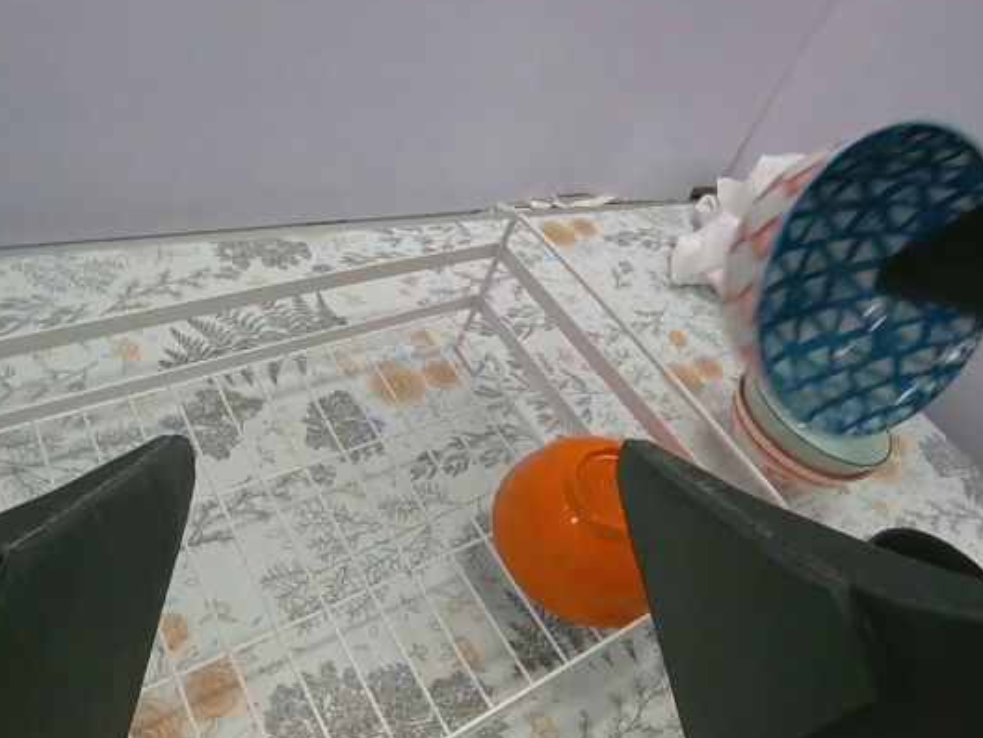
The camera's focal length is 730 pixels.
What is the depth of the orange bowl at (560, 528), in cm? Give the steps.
Actual span ≈ 9.9 cm
Opposite edges: (550, 445), (578, 623)
Apparent span = sqrt((578 - 550)^2 + (623 - 445)^2) = 180 px
Depth = focal length * actual span / apparent span = 730 * 9.9 / 180 = 40.1 cm
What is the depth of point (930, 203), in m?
0.268
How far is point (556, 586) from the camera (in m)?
0.393
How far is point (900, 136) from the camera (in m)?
0.243
